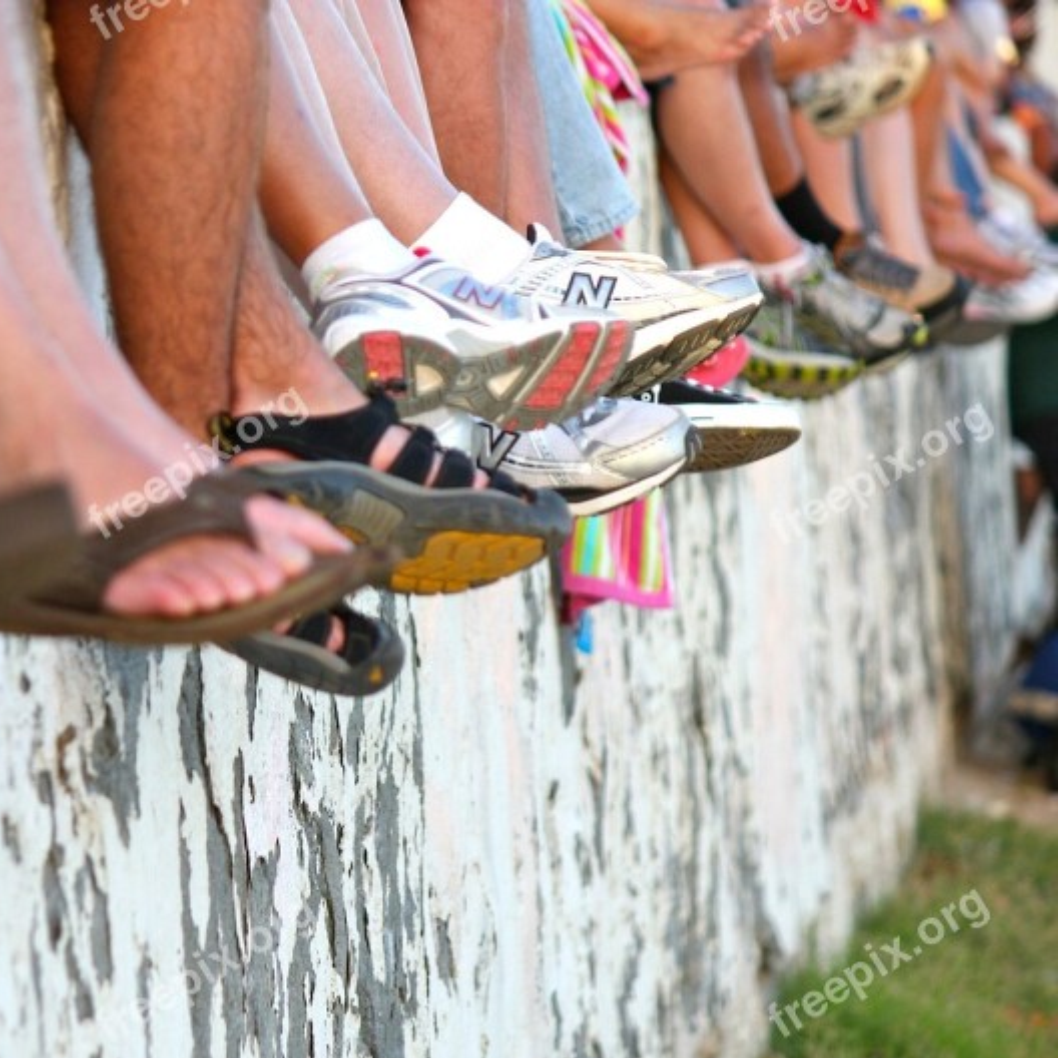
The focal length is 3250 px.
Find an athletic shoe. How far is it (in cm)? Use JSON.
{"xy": [469, 345], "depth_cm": 229.3}
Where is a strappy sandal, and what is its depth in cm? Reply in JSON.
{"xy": [403, 503], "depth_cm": 213.4}
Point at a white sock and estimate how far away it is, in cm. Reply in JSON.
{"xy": [355, 255], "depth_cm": 234.2}
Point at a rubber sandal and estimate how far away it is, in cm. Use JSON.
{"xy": [155, 536], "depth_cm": 187.2}
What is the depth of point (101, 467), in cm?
184.6
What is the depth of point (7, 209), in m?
1.926
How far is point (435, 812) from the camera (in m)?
3.023
